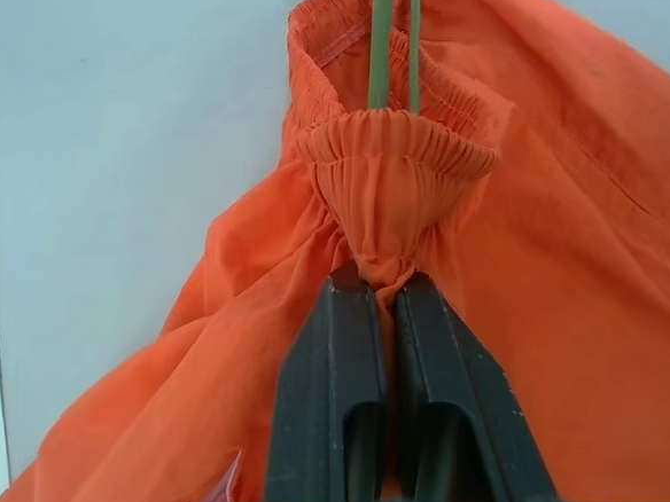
### Which is the more distant of the point at column 582, row 54 and the point at column 30, row 267?
point at column 30, row 267

### How far away does the point at column 414, row 359 sit from the point where this was shot? (in m)
0.067

### Give me the depth of the point at column 91, row 76. (in m)
0.254

### Could you estimate how far the point at column 445, row 357 is from the camera? (in m)
0.067

### Tell me if the point at column 153, row 222 is beyond 0.5 m from the camera. (Y/N)
N.

### I want to know how far the point at column 210, row 141 is from the camera. (in m)
0.226

### Measure how far the point at column 30, row 267 and the point at column 582, row 54 are from each other. (in m)
0.270

### The point at column 210, row 141 is how far from the point at column 414, row 359? (in m)
0.189

